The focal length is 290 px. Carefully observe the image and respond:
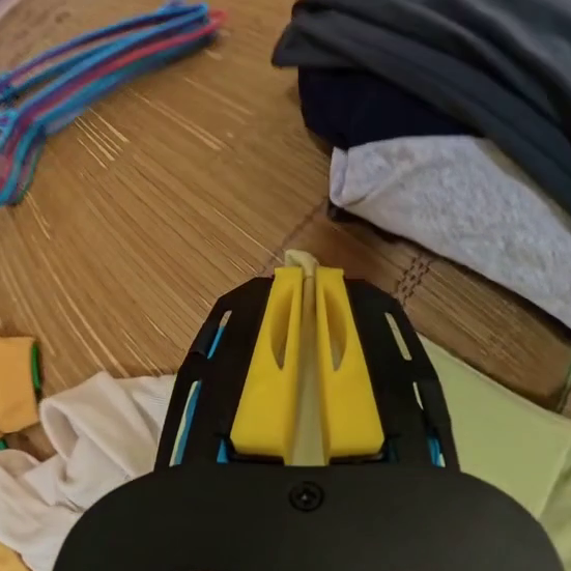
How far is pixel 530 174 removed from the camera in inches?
4.67

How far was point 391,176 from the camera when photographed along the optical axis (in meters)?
0.178

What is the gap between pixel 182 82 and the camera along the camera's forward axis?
30.7cm

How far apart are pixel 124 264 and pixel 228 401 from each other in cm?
25.4

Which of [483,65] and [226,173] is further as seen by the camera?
[226,173]

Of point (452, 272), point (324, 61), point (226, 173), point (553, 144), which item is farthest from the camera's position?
point (226, 173)

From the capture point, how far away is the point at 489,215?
15.0 centimetres

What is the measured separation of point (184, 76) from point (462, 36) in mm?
336

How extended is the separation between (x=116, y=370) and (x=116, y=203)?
174 mm

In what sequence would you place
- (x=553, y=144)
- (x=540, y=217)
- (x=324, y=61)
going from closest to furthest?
(x=553, y=144) < (x=540, y=217) < (x=324, y=61)

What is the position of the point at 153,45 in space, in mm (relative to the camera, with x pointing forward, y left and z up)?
(275, 179, 300)

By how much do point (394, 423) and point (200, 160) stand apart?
0.299 metres

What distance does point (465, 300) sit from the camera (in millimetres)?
230

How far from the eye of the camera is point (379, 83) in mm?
154

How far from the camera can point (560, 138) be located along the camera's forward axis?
0.094m

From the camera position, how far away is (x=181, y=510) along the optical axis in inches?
1.81

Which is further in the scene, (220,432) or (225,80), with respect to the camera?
(225,80)

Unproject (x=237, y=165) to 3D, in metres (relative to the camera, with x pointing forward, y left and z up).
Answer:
(0.278, 0.050, 0.120)

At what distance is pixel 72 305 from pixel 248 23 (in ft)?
1.441

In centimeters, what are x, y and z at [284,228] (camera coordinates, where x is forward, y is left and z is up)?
(26.1, 0.1, 5.2)

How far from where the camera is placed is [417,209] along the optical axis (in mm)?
180

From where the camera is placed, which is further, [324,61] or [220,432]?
[324,61]

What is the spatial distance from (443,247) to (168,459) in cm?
20.0
